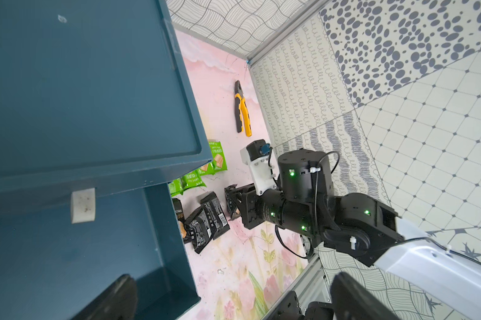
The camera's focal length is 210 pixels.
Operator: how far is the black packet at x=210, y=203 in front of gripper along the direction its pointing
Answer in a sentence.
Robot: Moving straight along its axis, the tool tip reaches the level of the black packet at x=210, y=203 after 0.302 m.
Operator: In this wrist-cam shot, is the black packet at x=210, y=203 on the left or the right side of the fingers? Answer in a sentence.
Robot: From the hand's current position, the black packet at x=210, y=203 is to the left.
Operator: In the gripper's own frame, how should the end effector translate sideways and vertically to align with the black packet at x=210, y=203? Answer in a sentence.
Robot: To center the black packet at x=210, y=203 on the tool axis, the gripper moves 0.050 m to the left and 0.175 m down.
